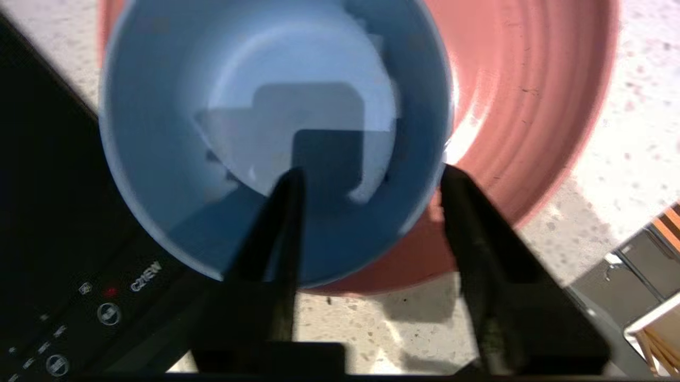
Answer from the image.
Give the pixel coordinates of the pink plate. (530, 105)
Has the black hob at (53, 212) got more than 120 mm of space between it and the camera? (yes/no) Yes
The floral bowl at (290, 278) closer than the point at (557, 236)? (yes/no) I can't answer that: there isn't a floral bowl in the photo.
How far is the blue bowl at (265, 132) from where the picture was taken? The blue bowl at (265, 132) sits about 161 mm away.
